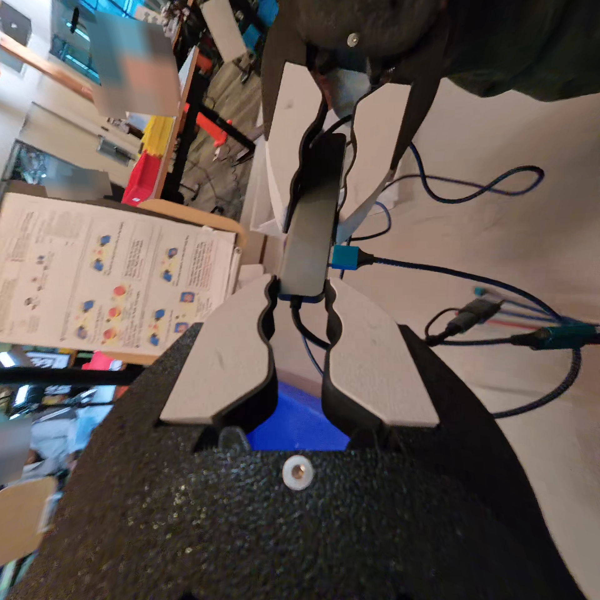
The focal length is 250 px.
Please identify which of the spot at (23, 399) and the spot at (228, 187) is nearest the camera. Reply in plain English.
Answer: The spot at (23, 399) is the nearer one.
Estimate how far from the lens the spot at (309, 91) is. Reply in plain English.
Answer: Close to 14.4 cm.
camera to the spot at (242, 375) distance pls
Reply in plain English.
Answer: Its depth is about 7.3 cm.
